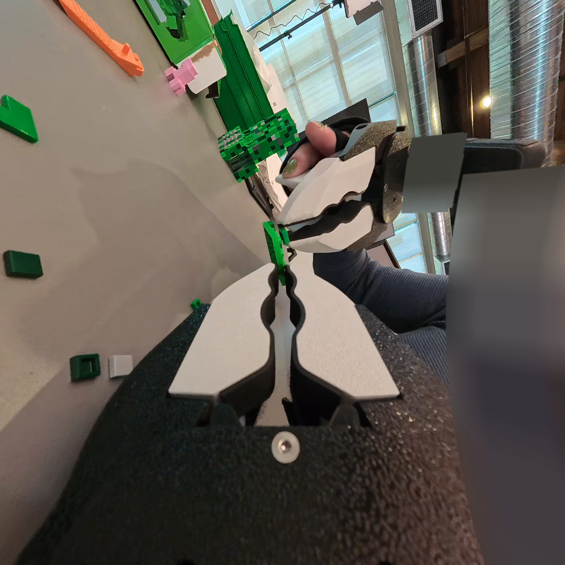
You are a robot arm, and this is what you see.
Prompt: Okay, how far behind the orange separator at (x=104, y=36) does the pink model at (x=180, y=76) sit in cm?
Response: 12.8

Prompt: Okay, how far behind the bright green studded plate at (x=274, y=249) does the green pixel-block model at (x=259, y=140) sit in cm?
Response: 30.2

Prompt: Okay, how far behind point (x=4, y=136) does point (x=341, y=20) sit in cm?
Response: 313.9

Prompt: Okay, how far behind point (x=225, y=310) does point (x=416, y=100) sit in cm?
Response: 303.8

